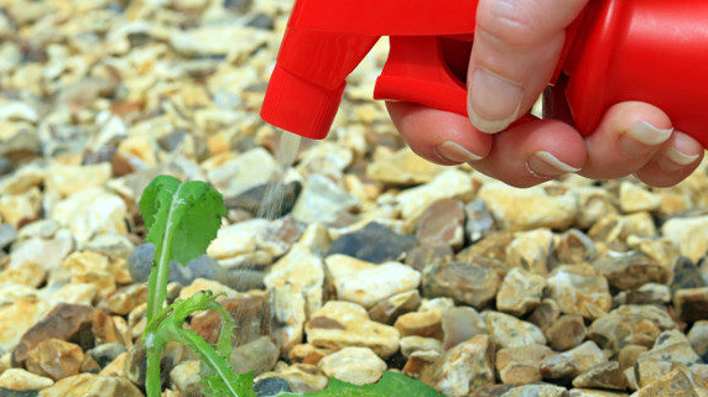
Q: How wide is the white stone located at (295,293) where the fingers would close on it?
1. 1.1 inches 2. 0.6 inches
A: 2.
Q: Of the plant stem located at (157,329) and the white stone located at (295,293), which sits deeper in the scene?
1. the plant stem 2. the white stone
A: 2.
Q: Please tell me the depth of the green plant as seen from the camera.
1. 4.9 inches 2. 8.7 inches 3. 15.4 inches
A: 3.
